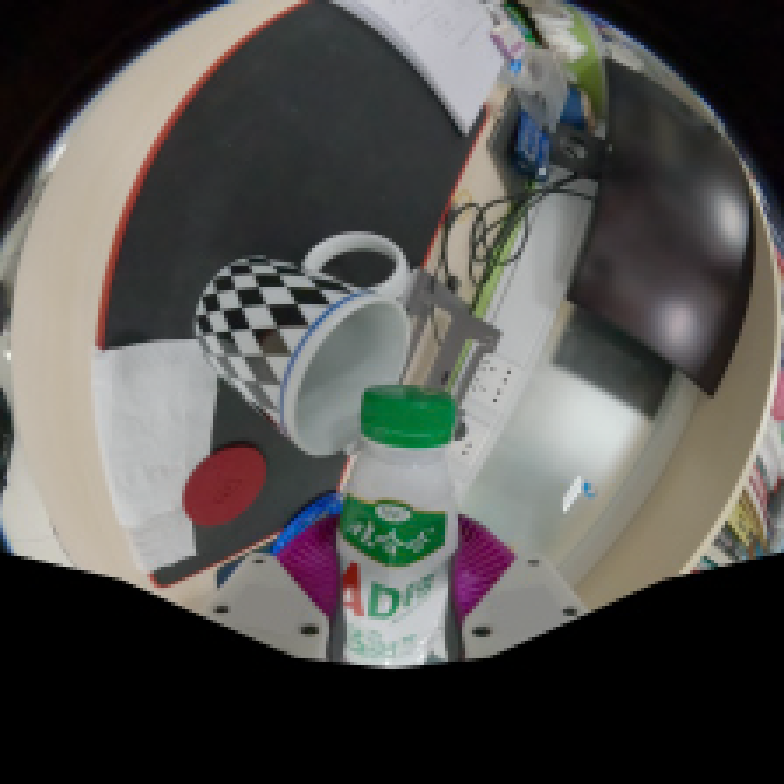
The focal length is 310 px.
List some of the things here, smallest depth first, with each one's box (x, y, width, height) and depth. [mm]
- black white checkered mug: [196, 231, 214, 224]; 100 mm
- red round coaster: [182, 448, 84, 77]; 214 mm
- gray metal bracket: [402, 270, 98, 132]; 328 mm
- black cable: [434, 175, 161, 133]; 415 mm
- white power strip: [448, 354, 77, 136]; 511 mm

